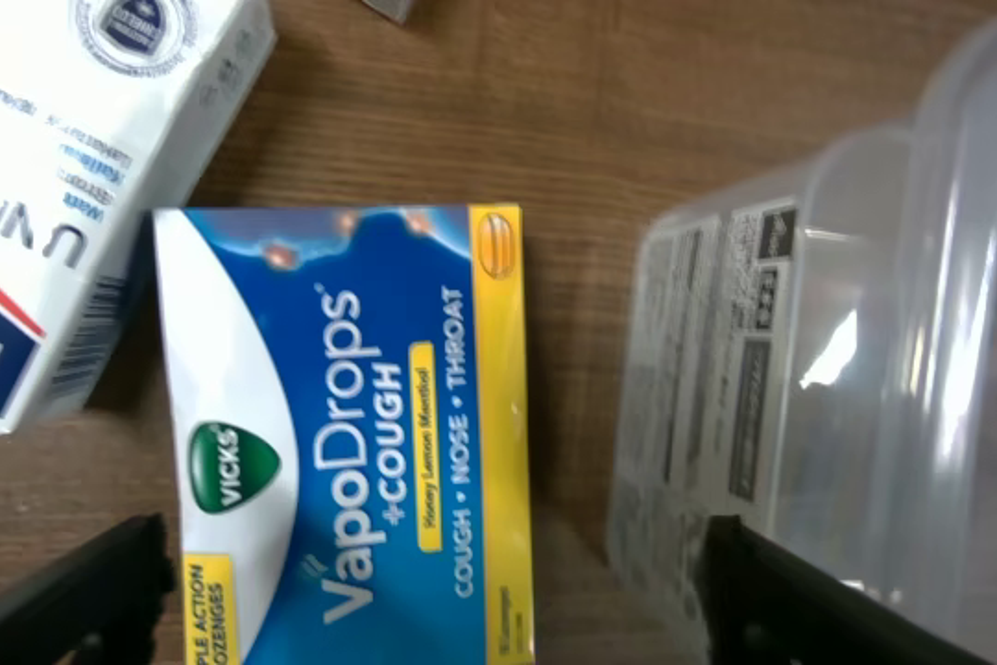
To line the gripper up with the boxy white pack at [39, 111], it should move 0.074m left and 0.061m up.
In this image, the depth of the boxy white pack at [39, 111] is roughly 0.111m.
